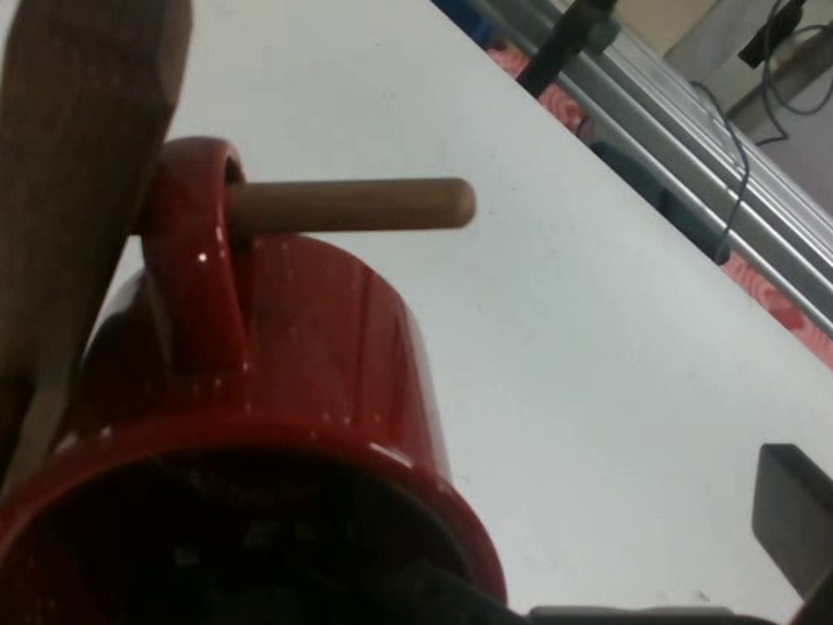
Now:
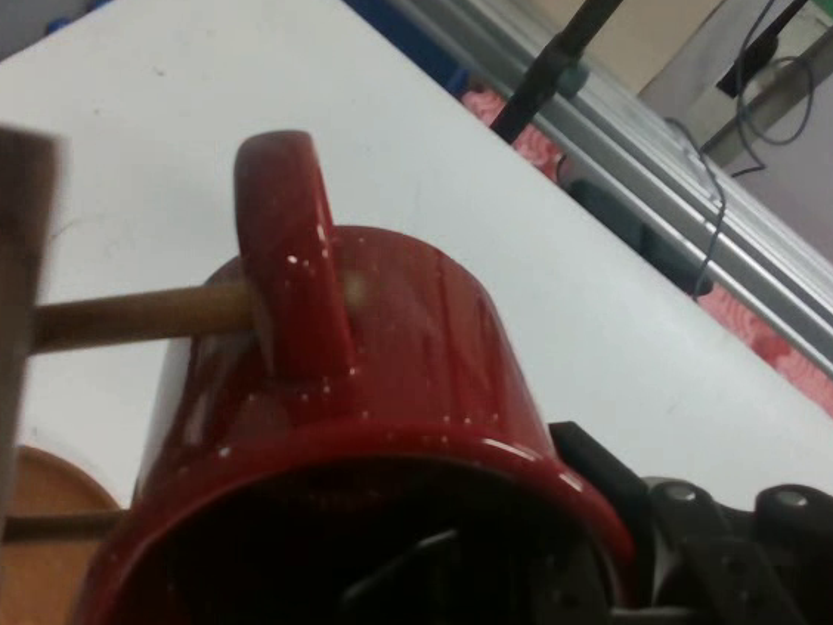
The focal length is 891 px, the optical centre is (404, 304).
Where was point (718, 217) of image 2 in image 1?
[741, 185]
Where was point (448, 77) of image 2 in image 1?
[473, 30]
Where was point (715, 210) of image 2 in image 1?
[739, 177]
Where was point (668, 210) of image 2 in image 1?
[690, 176]
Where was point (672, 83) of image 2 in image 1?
[699, 47]
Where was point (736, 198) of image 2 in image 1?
[760, 166]
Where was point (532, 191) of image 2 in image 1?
[558, 148]
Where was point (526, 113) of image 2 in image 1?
[553, 68]
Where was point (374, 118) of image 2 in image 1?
[400, 67]
